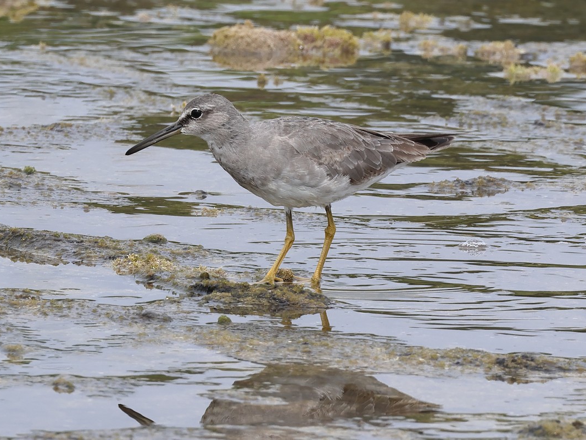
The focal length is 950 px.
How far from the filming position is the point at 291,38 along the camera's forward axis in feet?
70.7

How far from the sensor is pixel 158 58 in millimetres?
20775

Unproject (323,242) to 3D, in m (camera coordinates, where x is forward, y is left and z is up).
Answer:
(11.33, -0.36, -0.27)

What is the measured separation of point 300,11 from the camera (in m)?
25.4

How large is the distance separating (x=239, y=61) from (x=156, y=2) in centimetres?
696

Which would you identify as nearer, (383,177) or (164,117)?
(383,177)

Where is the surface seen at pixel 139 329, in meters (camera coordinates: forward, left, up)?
(8.32, 1.35, -0.96)

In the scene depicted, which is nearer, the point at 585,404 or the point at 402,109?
the point at 585,404

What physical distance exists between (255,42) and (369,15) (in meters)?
5.11

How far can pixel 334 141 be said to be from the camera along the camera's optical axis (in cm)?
1061

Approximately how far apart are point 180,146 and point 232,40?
6756 mm

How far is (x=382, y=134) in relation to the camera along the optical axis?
11325mm

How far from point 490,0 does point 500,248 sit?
17360 mm

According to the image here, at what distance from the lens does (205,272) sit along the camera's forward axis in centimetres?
956

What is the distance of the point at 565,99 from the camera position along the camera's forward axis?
17.7 meters

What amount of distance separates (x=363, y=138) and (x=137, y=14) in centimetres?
1561

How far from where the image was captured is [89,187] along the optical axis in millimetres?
12892

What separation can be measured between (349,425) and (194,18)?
63.3 ft

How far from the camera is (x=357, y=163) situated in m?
10.6

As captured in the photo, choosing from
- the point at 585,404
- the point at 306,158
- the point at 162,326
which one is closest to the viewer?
the point at 585,404

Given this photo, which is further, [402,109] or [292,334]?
[402,109]

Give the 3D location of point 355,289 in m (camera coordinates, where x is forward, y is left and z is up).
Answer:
(9.68, -0.63, -0.70)

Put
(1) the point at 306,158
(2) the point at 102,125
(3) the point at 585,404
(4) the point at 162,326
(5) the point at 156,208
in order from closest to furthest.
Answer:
(3) the point at 585,404 → (4) the point at 162,326 → (1) the point at 306,158 → (5) the point at 156,208 → (2) the point at 102,125
